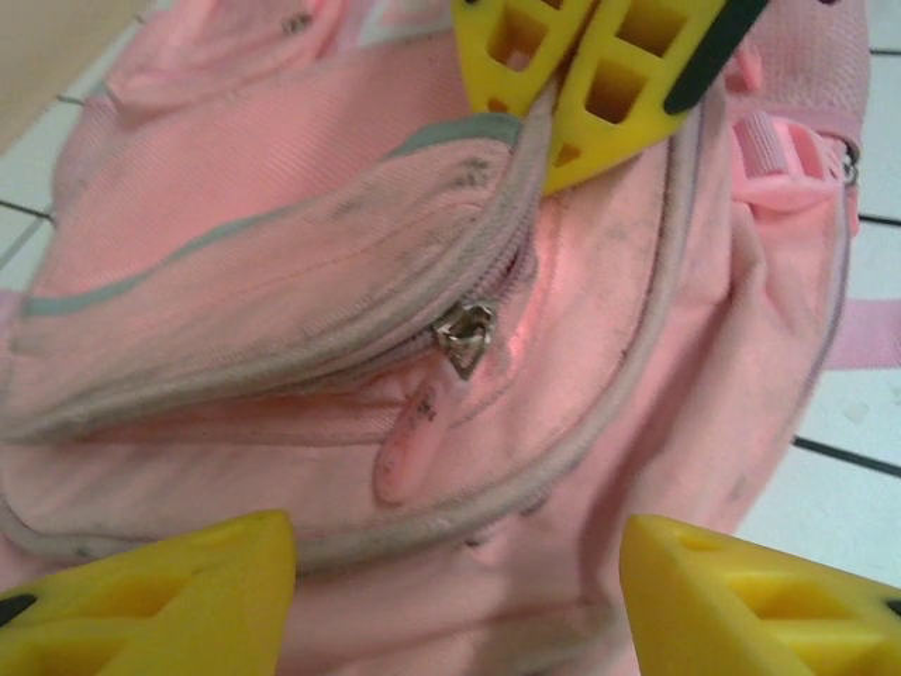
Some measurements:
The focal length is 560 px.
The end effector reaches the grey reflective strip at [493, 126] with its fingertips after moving 0.8 centimeters right, 6.1 centimeters up and 5.3 centimeters forward.
